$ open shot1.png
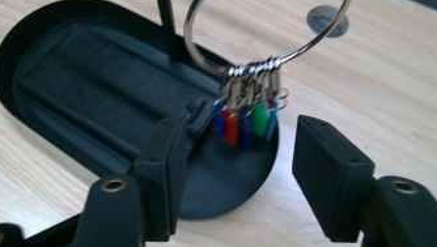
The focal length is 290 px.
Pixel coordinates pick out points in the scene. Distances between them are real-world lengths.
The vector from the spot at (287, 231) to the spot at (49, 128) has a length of 24.6 cm.
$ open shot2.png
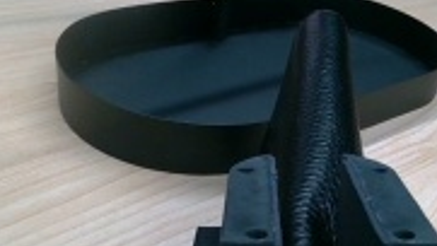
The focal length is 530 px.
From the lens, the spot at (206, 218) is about 24.1 cm away.
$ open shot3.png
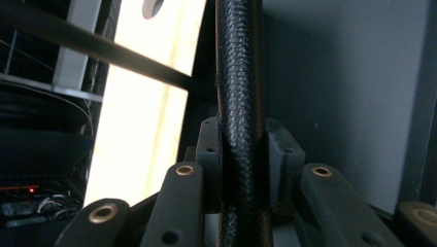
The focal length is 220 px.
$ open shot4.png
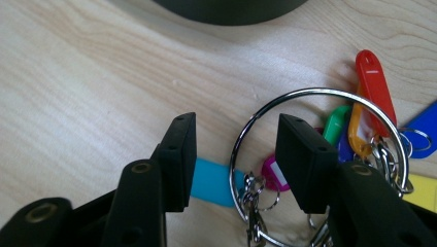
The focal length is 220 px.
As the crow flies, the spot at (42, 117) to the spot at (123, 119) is 4.6 cm.
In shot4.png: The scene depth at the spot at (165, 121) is 12.9 cm.
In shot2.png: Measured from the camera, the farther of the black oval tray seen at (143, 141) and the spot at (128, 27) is the spot at (128, 27).
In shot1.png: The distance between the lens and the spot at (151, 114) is 28.7 cm.
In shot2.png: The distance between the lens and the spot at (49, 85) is 32.7 cm.
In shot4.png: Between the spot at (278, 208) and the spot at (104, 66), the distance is 13.0 cm.
